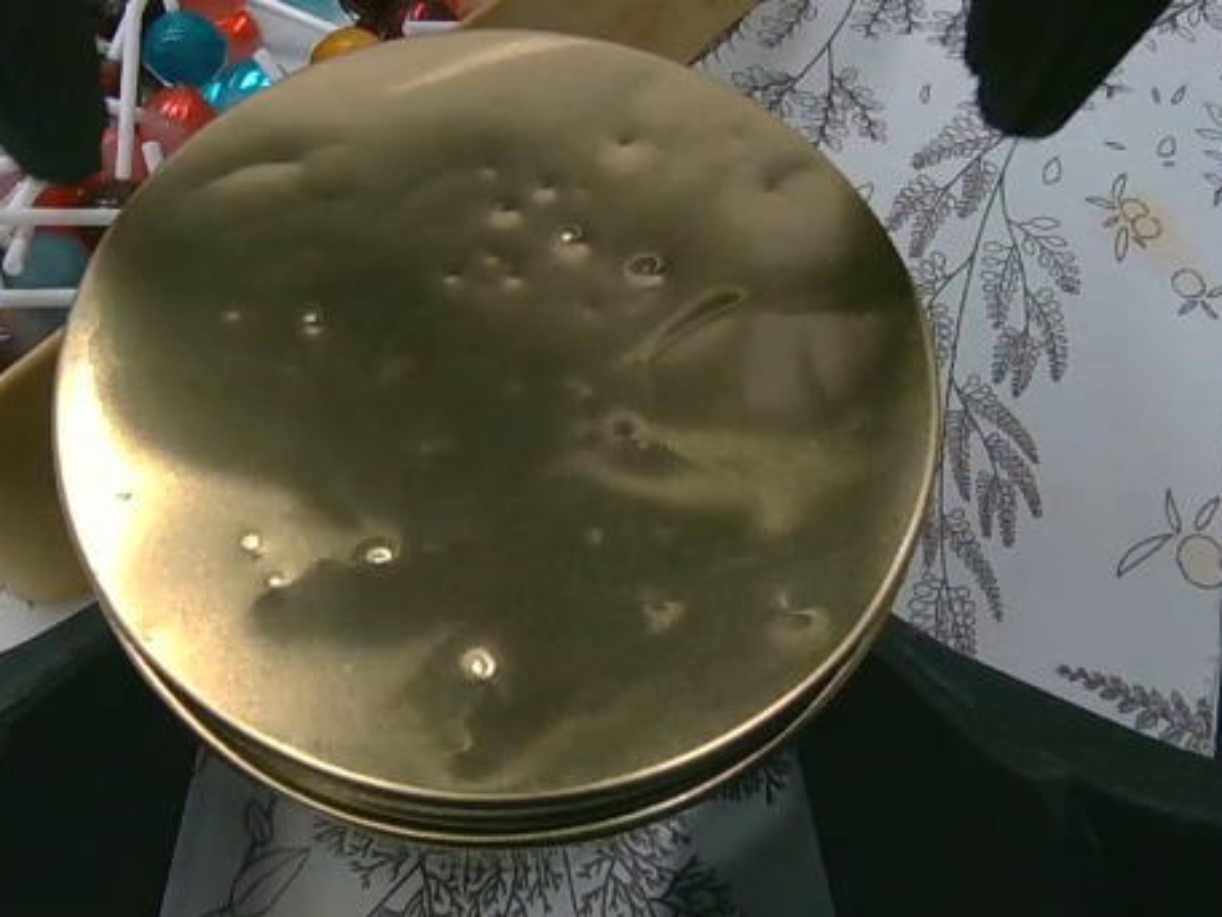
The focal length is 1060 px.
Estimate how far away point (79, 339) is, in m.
0.098
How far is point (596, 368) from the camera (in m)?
0.095
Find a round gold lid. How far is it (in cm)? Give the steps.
Position in the image: (497, 422)
Opposite edges: (87, 567), (918, 304)
Size in pixels = sqrt((918 - 87)^2 + (567 - 304)^2) = 872 px
Physical size ≈ 7.8 cm
Depth = focal length * physical size / size in pixels = 1060 * 7.8 / 872 = 9.5 cm
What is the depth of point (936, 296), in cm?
17.9
